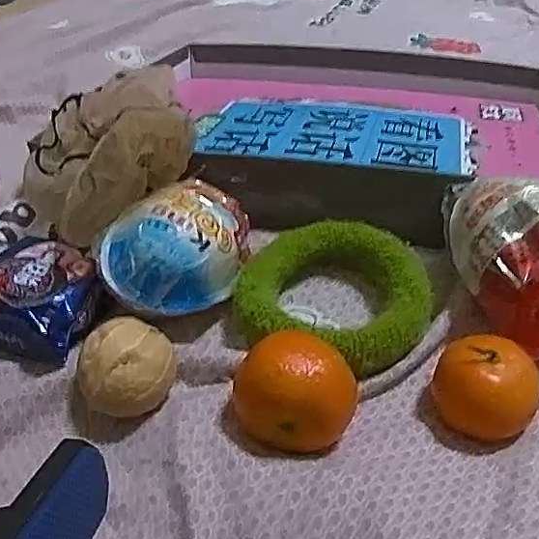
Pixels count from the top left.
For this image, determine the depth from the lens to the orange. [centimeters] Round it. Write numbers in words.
seventeen centimetres
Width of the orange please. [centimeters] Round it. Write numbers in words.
four centimetres
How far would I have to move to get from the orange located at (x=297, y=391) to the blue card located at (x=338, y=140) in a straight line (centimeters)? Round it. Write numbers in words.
twenty-two centimetres
